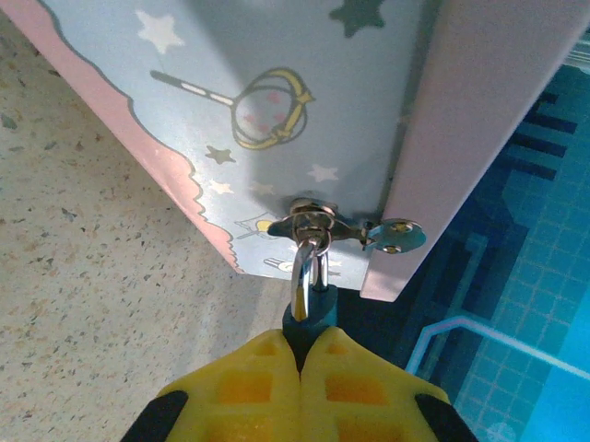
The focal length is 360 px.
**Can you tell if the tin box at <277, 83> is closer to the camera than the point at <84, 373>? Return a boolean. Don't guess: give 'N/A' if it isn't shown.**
True

